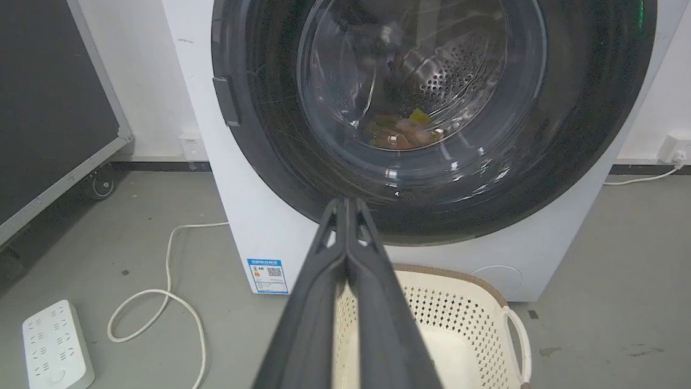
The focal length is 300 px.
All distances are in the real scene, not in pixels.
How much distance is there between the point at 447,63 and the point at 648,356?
68.6 cm

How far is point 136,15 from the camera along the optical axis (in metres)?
0.87

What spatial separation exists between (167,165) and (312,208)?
98.3 cm

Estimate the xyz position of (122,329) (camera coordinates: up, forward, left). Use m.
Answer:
(-0.298, 0.656, 0.493)

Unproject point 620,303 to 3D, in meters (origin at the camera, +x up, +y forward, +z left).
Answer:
(-0.245, 0.641, -0.618)

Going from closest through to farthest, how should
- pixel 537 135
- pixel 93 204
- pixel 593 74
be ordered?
1. pixel 593 74
2. pixel 537 135
3. pixel 93 204

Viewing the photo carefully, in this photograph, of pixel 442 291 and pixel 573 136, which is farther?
pixel 442 291

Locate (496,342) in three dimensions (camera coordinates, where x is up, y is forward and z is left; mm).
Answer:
(-247, 491, -250)

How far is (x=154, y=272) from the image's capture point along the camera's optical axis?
0.79m

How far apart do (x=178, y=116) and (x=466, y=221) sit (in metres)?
1.04

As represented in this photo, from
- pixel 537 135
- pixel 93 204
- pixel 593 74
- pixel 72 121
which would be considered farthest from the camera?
pixel 93 204

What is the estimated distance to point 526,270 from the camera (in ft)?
1.86

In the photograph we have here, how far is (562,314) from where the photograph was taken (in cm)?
63.1

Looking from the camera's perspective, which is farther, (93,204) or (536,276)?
(93,204)

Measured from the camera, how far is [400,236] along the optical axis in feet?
1.58

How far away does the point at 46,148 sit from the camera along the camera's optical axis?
2.639ft

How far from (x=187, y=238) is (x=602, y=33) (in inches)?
38.95

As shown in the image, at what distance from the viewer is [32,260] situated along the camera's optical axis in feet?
2.76

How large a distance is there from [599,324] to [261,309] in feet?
2.40

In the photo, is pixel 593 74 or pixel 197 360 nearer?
pixel 593 74

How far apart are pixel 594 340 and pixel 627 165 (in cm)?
73.9

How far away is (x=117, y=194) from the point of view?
3.608 feet

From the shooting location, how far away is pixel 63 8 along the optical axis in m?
0.82
